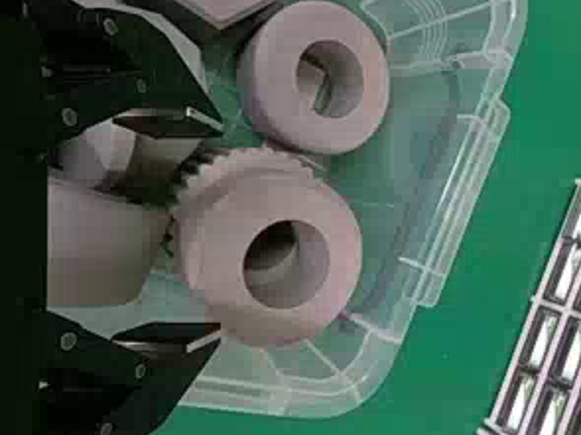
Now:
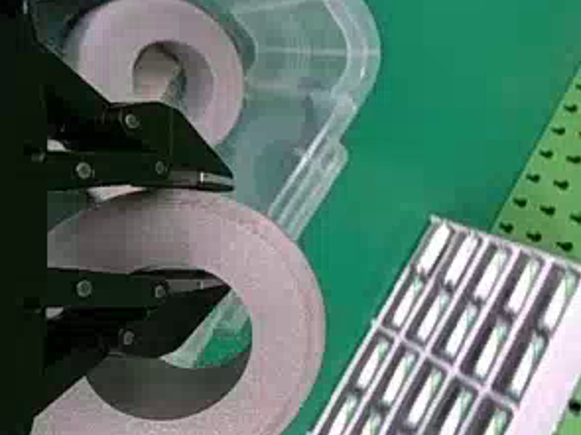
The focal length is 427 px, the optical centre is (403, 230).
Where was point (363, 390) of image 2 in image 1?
[537, 368]
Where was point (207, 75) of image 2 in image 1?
[353, 68]
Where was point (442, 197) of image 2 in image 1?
out of view
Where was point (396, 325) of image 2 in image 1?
[561, 297]
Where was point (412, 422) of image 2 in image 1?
out of view
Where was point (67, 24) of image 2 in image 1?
[234, 53]
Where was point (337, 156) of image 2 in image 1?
[499, 117]
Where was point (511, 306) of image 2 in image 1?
out of view
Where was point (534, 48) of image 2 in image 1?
out of view
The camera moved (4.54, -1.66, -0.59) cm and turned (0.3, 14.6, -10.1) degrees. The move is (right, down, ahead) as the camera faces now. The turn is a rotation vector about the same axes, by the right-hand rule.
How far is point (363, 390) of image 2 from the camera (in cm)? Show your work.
Match in image 1: (537, 368)
Lens distortion: small
With the camera's turn undone = (537, 368) rotated by (-0.3, -14.6, 10.1) degrees = (400, 376)
Shift in x = 400 - 363 = 37 px
Pixels from centre = 400 - 403 = -3 px
Depth = (focal length × move right - pixels from centre × move ahead) / shift = (427 × 4.54 - (-3) × (-0.59)) / 37 = (1938.58 - 1.77) / 37 = 1936.81 / 37 = 52.3 cm
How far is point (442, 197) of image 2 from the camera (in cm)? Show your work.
Match in image 1: out of view, so can't triangulate
Depth by eye ≈ 59.8 cm
